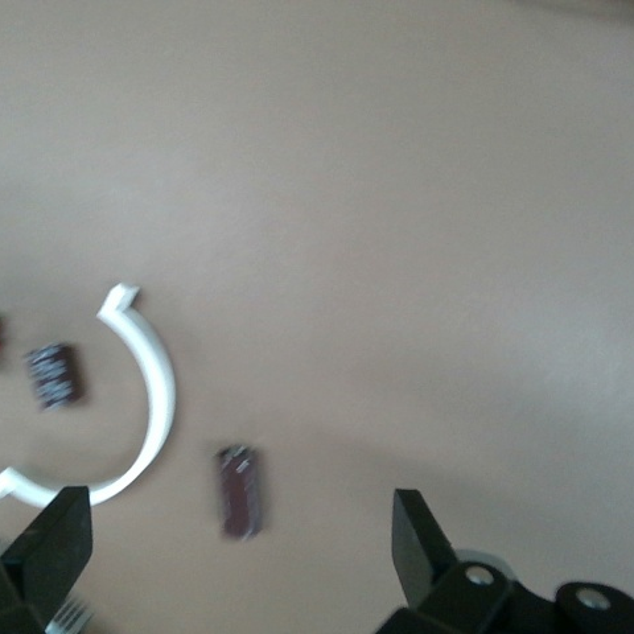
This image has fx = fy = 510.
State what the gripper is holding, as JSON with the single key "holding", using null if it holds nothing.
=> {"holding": null}
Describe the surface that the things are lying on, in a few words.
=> A plain, smooth beige-grey surface
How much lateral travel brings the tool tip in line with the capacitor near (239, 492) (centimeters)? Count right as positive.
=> -1.5
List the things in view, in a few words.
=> White curved piece, dark cylindrical parts, black gripper fingers
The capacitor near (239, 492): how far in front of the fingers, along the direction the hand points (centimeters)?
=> 20.4
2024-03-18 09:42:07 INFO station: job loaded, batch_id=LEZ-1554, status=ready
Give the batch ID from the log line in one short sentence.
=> The batch ID is LEZ-1554.
